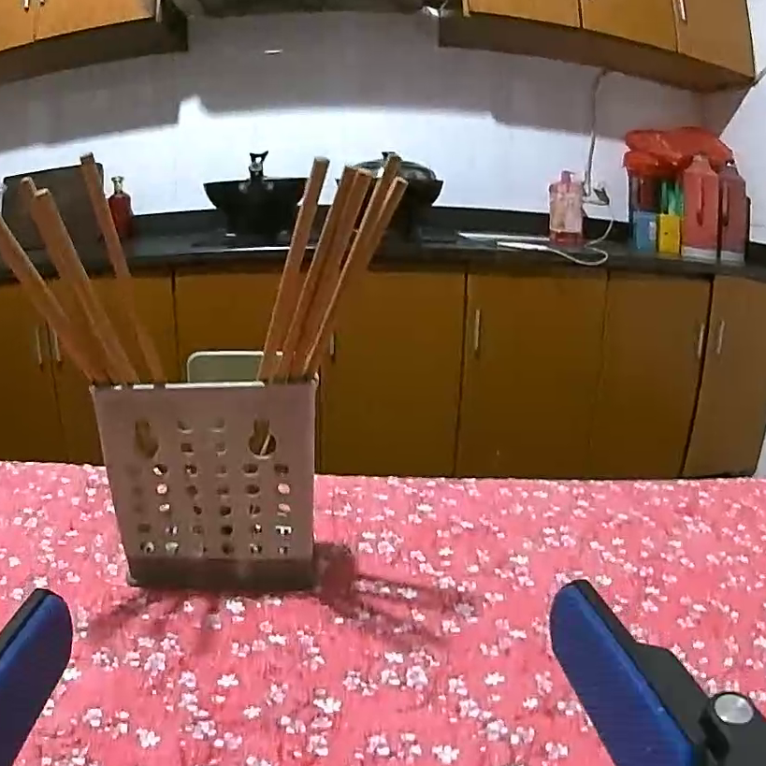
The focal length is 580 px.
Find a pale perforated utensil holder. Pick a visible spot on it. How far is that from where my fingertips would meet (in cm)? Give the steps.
Where the fingertips would meet: pixel (317, 583), depth ≈ 12.9 cm
Pale perforated utensil holder: pixel (207, 464), depth ≈ 33.7 cm
Forward = object depth − fingertip depth = 33.7 − 12.9 = 20.8 cm
Right of the fingertips ≈ -6.3 cm
Down from the fingertips ≈ -1.3 cm
Straight-line distance = √(forward² + right² + down²) = √(20.8² + (-6.3)² + (-1.3)²) = 21.8 cm
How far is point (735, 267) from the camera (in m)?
1.38
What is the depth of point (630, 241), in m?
1.78
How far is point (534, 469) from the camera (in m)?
1.62
